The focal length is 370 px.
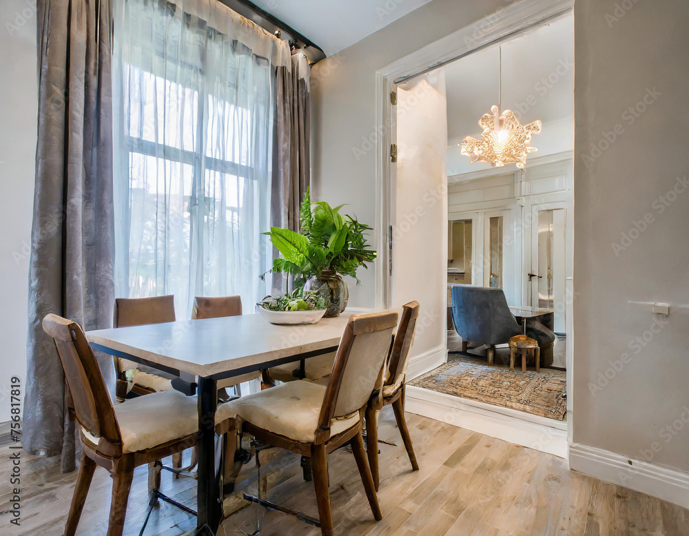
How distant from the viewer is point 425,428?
231 centimetres

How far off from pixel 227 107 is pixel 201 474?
7.90ft

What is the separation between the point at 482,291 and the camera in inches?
149

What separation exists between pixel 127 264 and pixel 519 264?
5.51 meters

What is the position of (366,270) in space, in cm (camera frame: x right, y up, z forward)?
(17, -2, 281)

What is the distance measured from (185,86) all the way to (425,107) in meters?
2.09

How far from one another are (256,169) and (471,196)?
466 centimetres

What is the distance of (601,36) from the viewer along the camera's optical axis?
5.76 feet

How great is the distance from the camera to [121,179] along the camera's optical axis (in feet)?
7.00

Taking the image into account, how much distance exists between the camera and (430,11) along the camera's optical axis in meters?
2.47

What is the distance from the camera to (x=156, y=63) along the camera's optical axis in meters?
2.28

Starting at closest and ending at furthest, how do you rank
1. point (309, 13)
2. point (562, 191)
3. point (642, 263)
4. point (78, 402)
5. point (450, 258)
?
1. point (78, 402)
2. point (642, 263)
3. point (309, 13)
4. point (562, 191)
5. point (450, 258)

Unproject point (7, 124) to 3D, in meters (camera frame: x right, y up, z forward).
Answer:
(-1.81, 0.77, 1.98)

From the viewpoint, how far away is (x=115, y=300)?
188 centimetres

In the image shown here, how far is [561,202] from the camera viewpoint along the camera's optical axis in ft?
17.8

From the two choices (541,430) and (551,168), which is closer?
(541,430)

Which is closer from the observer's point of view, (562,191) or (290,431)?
(290,431)

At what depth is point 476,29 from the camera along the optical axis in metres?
2.22

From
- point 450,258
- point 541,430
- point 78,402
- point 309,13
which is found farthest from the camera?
point 450,258

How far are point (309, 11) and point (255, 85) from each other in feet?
2.11

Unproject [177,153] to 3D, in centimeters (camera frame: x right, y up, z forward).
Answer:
(-108, 74, 238)

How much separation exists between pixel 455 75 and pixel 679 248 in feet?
10.2

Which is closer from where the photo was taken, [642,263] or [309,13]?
[642,263]
